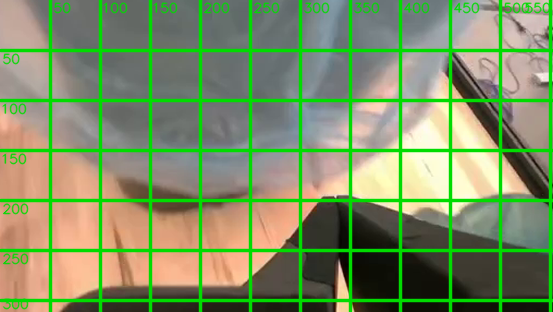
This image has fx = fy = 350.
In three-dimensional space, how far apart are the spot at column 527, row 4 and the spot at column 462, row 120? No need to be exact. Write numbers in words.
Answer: One hundred twenty-six inches.
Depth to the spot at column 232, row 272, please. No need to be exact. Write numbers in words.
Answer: Ten inches.
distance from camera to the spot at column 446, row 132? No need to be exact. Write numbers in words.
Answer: Sixteen inches.
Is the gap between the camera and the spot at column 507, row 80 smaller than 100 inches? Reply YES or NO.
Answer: YES.
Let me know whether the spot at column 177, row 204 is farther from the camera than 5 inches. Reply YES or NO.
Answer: YES.
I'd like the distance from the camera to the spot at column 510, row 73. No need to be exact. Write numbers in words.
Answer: Eighty-two inches.
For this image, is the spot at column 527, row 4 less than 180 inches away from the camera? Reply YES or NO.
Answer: YES.
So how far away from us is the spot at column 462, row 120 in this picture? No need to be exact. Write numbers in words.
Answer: Seventeen inches.
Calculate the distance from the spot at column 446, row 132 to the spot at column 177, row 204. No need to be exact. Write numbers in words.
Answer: Thirteen inches.
